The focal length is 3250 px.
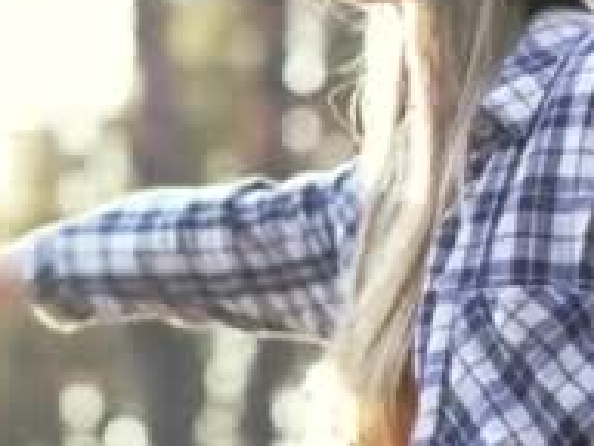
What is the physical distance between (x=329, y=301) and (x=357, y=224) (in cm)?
14

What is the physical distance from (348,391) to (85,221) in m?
0.92

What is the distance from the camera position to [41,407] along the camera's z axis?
166 feet

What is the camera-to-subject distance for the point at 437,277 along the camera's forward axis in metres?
2.80

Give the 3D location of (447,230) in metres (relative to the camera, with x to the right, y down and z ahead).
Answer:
(0.13, 0.01, 2.85)

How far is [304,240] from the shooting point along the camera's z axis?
3.54 meters

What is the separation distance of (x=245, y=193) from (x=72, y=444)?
160 ft

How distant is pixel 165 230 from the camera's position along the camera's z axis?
3694 millimetres

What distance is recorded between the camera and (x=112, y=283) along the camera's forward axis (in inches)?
148

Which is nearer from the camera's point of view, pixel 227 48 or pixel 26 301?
pixel 26 301

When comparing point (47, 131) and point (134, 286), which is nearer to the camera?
point (134, 286)

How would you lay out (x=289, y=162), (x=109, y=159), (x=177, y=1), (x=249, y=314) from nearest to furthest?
1. (x=249, y=314)
2. (x=289, y=162)
3. (x=177, y=1)
4. (x=109, y=159)

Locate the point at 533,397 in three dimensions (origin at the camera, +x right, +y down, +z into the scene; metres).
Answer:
(0.19, 0.14, 2.67)

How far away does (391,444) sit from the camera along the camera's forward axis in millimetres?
2920

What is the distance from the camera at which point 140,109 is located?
23996 millimetres

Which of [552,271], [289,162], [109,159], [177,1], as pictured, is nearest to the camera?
[552,271]

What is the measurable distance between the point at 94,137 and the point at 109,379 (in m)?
6.83

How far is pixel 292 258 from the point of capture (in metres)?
3.55

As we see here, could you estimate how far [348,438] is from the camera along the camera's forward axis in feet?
9.84

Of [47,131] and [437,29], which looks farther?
[47,131]

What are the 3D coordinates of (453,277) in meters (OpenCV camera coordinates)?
(0.13, 0.05, 2.78)

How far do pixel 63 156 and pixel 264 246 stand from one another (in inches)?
1649

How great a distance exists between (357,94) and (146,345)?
21991 mm
